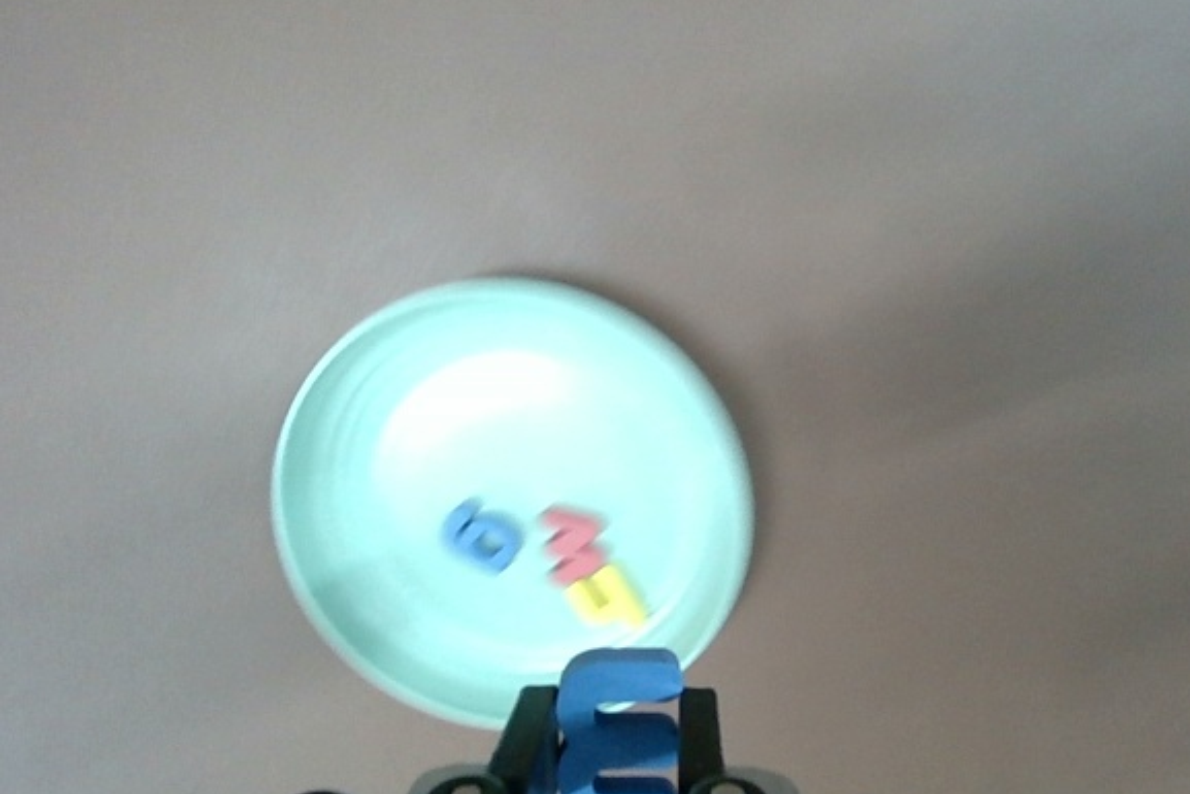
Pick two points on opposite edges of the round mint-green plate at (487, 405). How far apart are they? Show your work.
Real size ≈ 19.7 cm
Edges: (286, 567), (728, 421)
Size in the image = √((728 - 286)² + (567 - 421)²) = 465 px
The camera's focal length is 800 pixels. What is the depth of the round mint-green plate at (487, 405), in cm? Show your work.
Depth = focal length × real size / size in the image = 800 × 19.7 / 465 = 33.9 cm
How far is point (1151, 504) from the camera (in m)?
0.35
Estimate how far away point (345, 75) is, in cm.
30.5
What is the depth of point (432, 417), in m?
0.34
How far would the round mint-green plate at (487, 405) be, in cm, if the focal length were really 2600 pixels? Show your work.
Depth = focal length × real size / size in the image = 2600 × 19.7 / 465 = 110.2 cm
